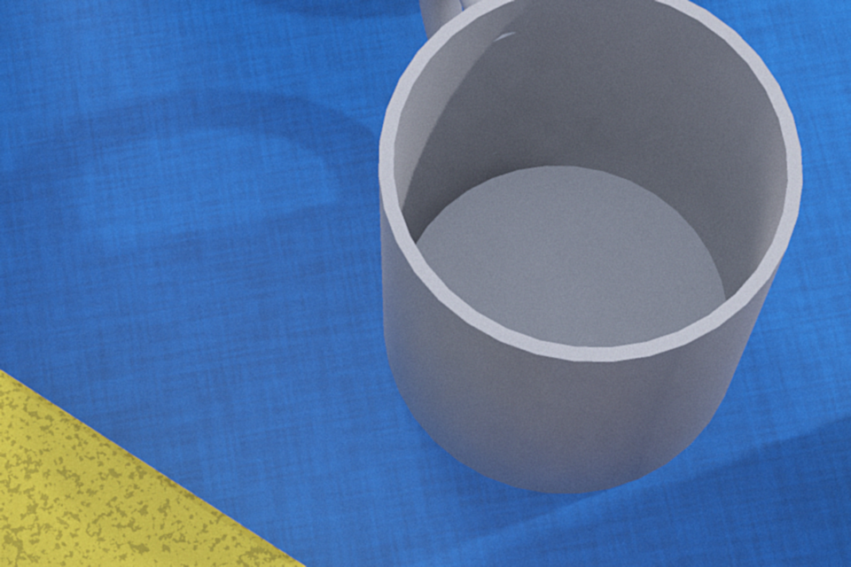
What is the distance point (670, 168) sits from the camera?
21.08 inches

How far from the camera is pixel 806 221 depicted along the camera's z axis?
1.823ft

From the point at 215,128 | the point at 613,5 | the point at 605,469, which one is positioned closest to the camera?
the point at 613,5

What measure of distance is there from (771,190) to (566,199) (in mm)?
86

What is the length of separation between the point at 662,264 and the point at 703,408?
5.2cm

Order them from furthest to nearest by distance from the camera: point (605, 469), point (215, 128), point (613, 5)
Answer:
point (215, 128) → point (605, 469) → point (613, 5)

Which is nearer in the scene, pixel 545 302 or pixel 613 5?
pixel 613 5

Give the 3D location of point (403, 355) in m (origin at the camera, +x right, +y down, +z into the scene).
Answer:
(-0.005, 0.017, 0.507)

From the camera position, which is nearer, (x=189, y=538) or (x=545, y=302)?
(x=189, y=538)

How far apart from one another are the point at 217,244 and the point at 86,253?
1.29 inches

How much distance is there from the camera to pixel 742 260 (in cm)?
51.7

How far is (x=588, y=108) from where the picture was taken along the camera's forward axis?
0.525 m

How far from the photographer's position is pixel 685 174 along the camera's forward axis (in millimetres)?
532

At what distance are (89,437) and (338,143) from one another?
112 mm

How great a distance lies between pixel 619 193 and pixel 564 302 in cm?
3.3

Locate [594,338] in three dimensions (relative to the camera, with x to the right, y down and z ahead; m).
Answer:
(0.041, 0.014, 0.539)

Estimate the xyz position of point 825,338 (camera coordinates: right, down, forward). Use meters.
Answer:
(0.099, 0.014, 0.544)

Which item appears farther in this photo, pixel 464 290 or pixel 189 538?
pixel 464 290

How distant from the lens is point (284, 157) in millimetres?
561

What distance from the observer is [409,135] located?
0.481 m

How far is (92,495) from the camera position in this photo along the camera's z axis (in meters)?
0.488

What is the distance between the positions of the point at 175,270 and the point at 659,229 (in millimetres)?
121

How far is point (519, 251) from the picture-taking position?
21.56 inches
